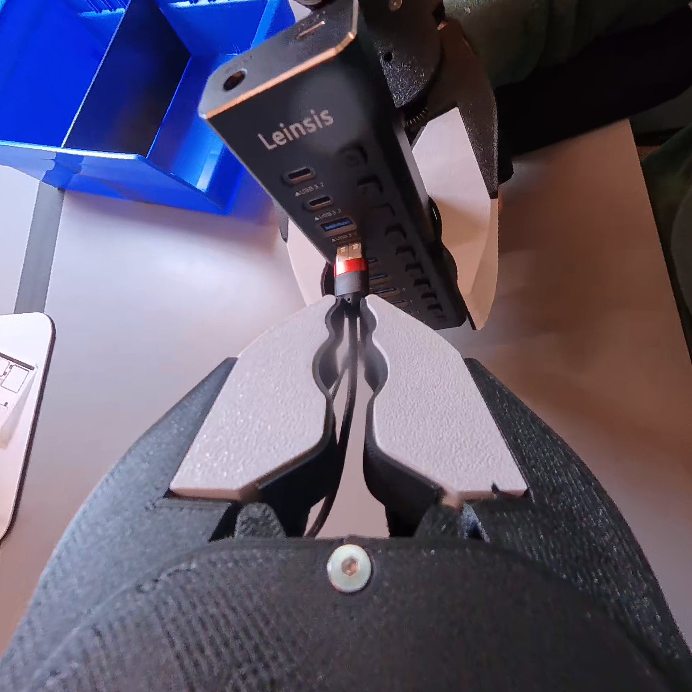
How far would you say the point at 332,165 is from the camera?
110 millimetres

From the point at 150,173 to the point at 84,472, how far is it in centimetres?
27.1

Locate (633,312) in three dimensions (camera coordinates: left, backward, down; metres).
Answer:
(-0.185, -0.226, -0.023)

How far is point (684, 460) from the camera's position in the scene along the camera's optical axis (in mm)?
208

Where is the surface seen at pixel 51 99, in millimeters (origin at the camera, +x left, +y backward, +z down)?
(341, -404, -288)

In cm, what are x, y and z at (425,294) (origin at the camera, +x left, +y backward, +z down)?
(-3.9, -17.1, -2.6)

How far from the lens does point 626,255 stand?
9.13 inches

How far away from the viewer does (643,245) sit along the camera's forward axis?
0.753 feet

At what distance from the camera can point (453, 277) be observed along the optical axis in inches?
5.99

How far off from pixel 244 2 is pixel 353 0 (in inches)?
13.34

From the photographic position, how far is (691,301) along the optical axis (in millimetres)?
199

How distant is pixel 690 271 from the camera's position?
201mm

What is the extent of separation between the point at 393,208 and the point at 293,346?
0.06 meters

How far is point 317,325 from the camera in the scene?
10.7 cm

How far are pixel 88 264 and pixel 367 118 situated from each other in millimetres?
408

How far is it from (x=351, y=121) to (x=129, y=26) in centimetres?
39.7

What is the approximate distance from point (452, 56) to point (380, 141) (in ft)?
0.25

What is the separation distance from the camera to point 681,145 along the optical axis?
281mm
